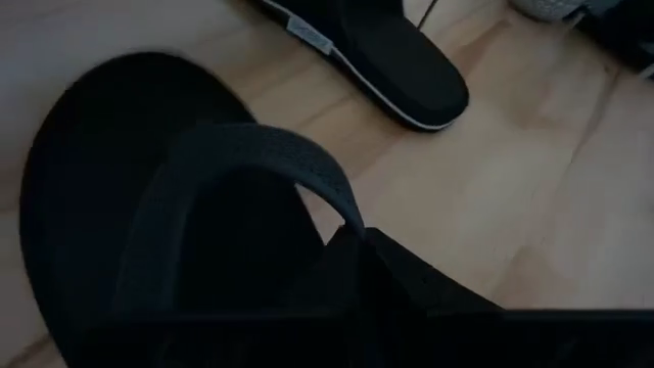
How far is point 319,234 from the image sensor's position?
0.188 meters

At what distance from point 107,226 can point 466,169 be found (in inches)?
9.08

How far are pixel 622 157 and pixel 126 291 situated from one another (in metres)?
0.417

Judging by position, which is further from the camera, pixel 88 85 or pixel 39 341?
pixel 88 85

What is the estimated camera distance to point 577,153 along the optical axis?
302 millimetres

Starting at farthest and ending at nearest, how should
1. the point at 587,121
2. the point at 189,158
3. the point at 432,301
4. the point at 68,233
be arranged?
the point at 587,121, the point at 68,233, the point at 189,158, the point at 432,301

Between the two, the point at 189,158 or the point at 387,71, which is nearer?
the point at 189,158

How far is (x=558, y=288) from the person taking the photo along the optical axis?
21.8 cm

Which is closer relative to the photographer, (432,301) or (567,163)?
(432,301)

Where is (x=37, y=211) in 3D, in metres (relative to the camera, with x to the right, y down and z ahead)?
(-0.128, 0.011, 0.144)

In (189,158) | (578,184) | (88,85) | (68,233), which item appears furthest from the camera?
(578,184)

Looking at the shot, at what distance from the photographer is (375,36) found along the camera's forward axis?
26.4 centimetres

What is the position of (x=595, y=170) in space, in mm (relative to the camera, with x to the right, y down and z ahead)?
(241, -15, 297)

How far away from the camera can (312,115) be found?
23.3 centimetres

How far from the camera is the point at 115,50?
0.213m

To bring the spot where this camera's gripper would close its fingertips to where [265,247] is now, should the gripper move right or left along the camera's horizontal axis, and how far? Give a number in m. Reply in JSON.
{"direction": "left", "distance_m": 0.042}

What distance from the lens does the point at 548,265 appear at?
22.6cm

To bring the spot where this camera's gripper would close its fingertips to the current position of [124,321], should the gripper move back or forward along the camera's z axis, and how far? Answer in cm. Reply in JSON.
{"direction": "back", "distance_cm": 7.5}

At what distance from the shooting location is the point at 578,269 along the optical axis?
232 mm

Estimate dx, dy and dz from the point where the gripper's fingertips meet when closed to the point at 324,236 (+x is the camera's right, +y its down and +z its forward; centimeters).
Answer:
(-1.3, 0.9, 8.0)

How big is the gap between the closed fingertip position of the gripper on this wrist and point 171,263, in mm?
64

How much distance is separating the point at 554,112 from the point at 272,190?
0.305m

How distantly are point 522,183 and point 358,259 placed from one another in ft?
0.752

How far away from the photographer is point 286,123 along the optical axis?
223mm

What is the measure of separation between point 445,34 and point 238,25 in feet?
0.693

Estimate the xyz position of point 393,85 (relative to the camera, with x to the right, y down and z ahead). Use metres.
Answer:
(0.048, -0.076, 0.247)

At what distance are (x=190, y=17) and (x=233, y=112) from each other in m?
0.103
